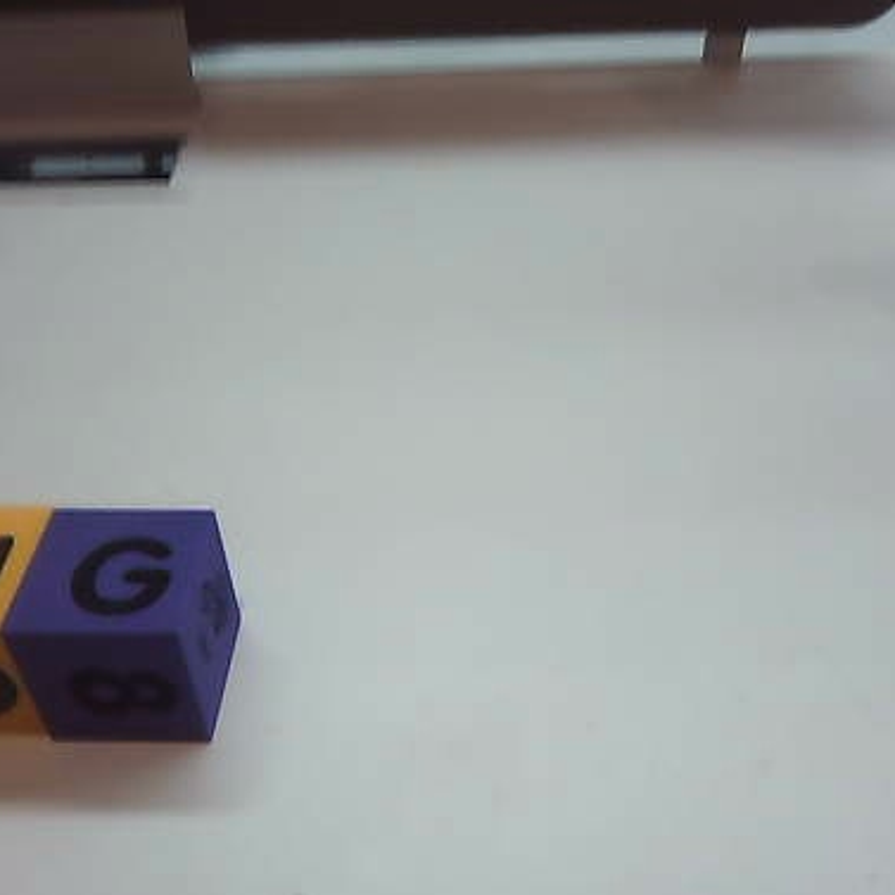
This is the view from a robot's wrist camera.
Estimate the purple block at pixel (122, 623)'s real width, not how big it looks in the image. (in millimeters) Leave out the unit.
75
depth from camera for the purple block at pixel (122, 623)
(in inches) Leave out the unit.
11.8
